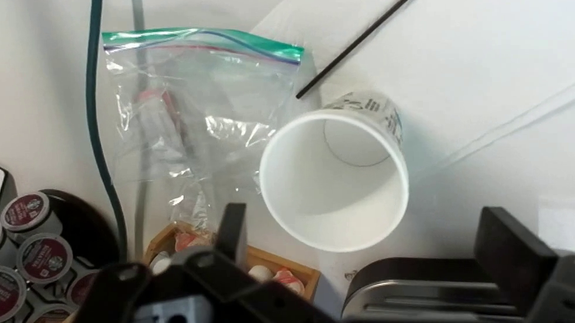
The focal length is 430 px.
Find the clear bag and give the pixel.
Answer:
(241, 93)

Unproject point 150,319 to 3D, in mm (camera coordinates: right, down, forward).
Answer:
(-35, 40, 107)

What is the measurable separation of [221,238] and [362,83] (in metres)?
0.25

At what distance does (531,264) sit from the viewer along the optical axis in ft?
0.41

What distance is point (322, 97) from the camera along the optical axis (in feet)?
1.18

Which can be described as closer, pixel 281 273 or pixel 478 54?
pixel 478 54

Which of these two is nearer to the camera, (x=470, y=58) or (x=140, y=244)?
(x=470, y=58)

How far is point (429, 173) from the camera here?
35.8 cm

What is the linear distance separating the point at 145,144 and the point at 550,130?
360 millimetres

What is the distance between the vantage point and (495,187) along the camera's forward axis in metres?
0.34

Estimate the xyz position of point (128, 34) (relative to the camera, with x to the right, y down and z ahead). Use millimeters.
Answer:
(-146, -117, 395)

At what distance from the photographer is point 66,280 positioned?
458 millimetres

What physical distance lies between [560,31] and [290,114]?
0.663 ft

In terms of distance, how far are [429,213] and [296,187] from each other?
13.9 cm

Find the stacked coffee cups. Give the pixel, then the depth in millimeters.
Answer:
(334, 181), 348 millimeters

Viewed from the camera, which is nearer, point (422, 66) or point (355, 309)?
point (422, 66)

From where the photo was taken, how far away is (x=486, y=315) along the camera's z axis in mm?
353

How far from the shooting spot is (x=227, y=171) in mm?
422

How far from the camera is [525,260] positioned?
12.8cm

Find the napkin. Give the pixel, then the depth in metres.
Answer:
(487, 41), 0.308 metres

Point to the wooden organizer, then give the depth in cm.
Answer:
[276, 260], 43.8 cm
